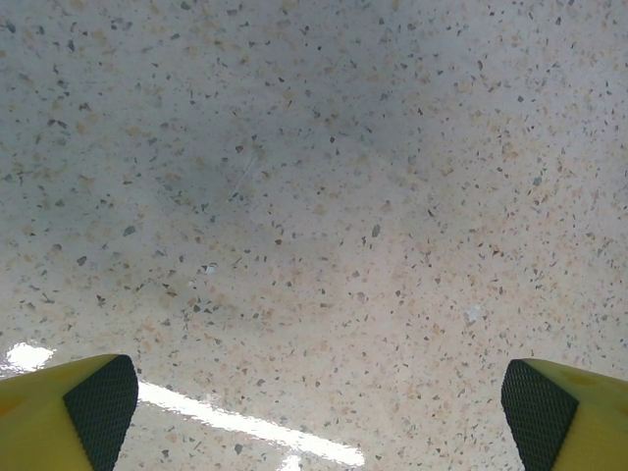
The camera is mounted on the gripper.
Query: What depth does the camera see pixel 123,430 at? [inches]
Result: About 3.5 inches
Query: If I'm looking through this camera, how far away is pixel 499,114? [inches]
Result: About 6.7 inches
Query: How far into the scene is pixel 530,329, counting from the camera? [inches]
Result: About 7.4 inches
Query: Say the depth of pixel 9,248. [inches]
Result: About 5.0 inches
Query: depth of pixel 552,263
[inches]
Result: About 7.4 inches
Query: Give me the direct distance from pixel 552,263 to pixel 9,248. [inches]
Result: About 9.0 inches
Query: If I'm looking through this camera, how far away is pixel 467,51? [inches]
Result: About 6.4 inches
